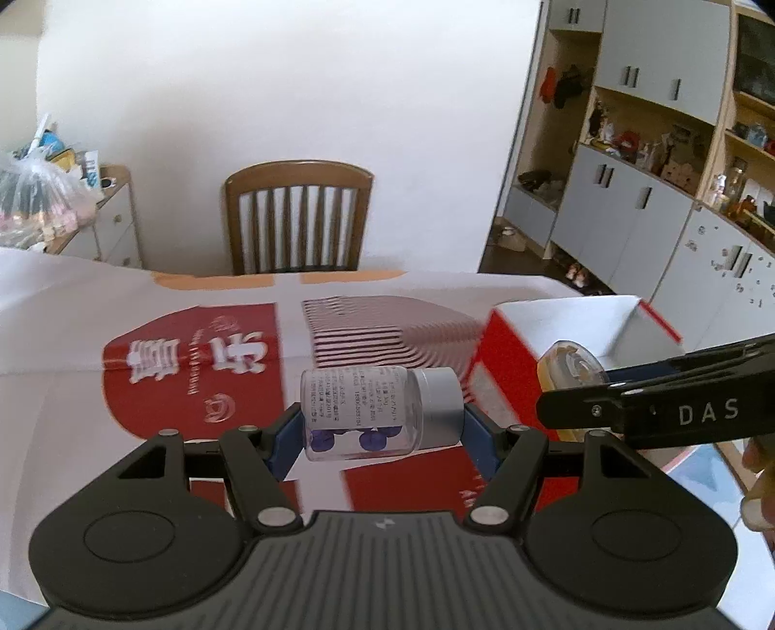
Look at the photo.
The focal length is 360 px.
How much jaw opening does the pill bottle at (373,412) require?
Approximately 0.04 m.

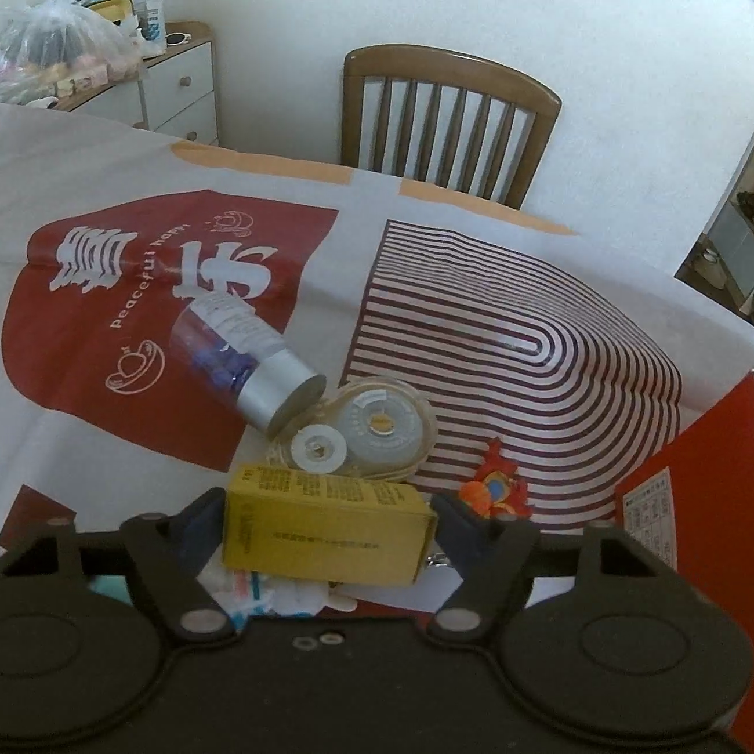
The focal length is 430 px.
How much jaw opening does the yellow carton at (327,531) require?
Approximately 0.03 m.

